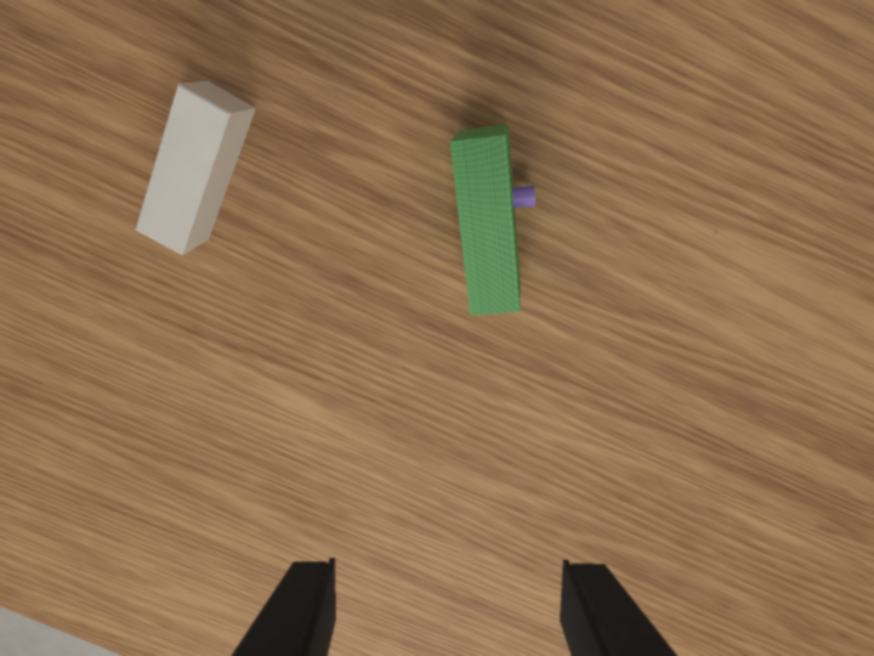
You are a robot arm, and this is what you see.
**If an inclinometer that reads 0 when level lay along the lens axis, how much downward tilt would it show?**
64°

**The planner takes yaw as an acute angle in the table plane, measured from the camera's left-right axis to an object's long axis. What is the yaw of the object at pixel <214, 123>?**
62°

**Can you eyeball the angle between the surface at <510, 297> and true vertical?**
90°

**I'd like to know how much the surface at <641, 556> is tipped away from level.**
0°

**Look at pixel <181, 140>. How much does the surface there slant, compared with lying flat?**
0°

